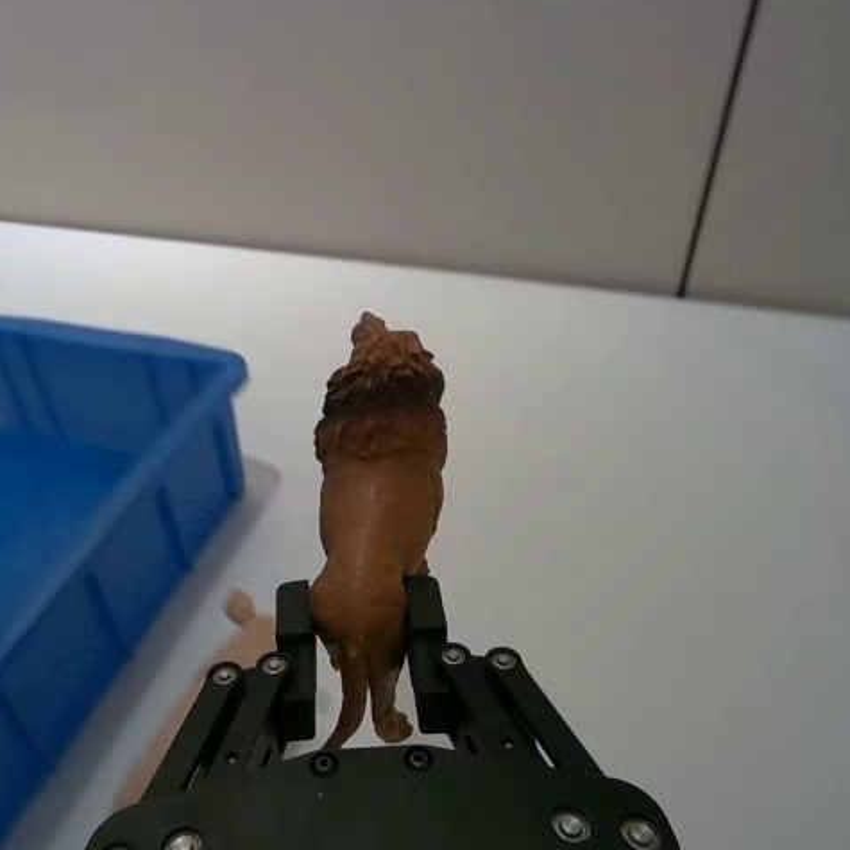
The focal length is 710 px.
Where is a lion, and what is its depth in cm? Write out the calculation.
Location: (380, 433)
Opposite edges: (321, 528), (434, 532)
Size in the image = √((434 − 321)² + (532 − 528)²) = 113 px
True size ≈ 2.7 cm
Distance from the camera = focal length × true size / size in the image = 710 × 2.7 / 113 = 17.0 cm
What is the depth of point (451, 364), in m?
0.430
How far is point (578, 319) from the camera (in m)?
0.464
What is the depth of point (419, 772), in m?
0.109
